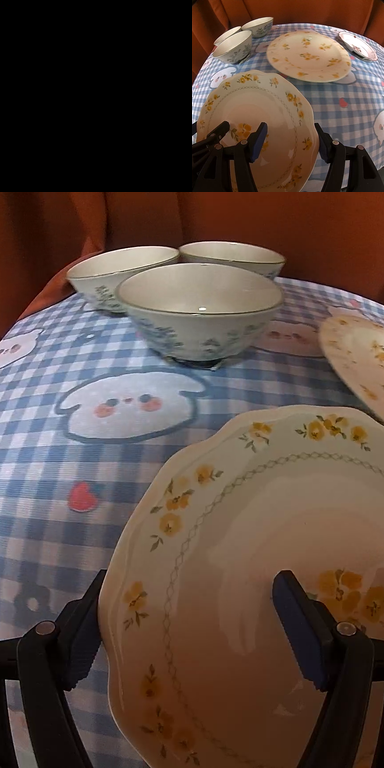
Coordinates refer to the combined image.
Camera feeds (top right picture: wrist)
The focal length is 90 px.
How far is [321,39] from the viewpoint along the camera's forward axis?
21.8cm

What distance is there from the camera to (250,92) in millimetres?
145

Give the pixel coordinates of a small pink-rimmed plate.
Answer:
(358, 44)

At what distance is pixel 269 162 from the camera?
4.04 inches

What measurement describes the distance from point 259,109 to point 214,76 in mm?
240

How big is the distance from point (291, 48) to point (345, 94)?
0.586 ft

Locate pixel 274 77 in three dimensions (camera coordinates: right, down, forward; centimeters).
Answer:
(-1.9, -2.8, 12.9)

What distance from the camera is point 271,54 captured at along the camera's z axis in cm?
18.3

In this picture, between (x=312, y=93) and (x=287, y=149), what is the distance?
111 millimetres

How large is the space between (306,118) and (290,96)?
0.04m

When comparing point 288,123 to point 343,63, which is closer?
point 288,123

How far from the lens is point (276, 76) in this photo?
0.13 m

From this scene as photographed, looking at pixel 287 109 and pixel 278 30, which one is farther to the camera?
pixel 278 30

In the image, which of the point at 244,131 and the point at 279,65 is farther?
the point at 279,65

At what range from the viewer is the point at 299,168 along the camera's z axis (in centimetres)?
7.8

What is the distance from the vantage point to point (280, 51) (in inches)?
7.85

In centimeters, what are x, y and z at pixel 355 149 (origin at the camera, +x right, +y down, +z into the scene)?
(6.5, 5.0, 5.7)

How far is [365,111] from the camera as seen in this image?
145 millimetres
